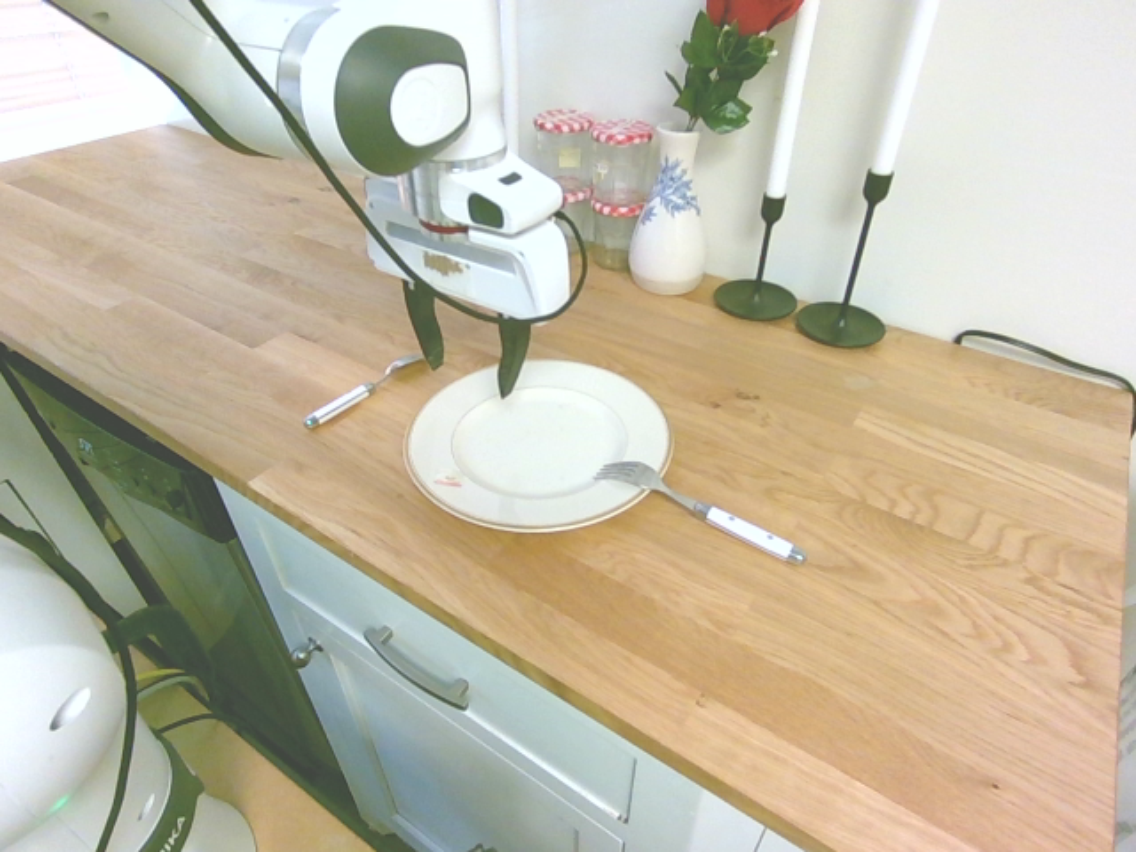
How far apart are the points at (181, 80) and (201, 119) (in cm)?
3.3
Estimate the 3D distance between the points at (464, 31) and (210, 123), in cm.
17.7
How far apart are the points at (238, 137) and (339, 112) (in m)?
0.106
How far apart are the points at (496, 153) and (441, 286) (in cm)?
12.9
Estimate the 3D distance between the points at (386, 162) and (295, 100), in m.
0.060
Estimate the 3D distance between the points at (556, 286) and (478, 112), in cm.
13.6
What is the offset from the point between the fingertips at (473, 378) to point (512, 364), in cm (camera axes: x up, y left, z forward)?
0.9, -4.2, -5.1
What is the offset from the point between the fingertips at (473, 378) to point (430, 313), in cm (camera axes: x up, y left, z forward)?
5.9, 3.6, -2.4
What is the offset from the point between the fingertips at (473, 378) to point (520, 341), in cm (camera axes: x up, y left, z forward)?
2.9, -5.0, -5.9
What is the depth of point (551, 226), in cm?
53.9
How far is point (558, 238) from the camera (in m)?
0.540
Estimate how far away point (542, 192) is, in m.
0.524
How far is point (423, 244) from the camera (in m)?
0.587
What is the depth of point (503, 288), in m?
0.558
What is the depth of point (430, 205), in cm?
52.4
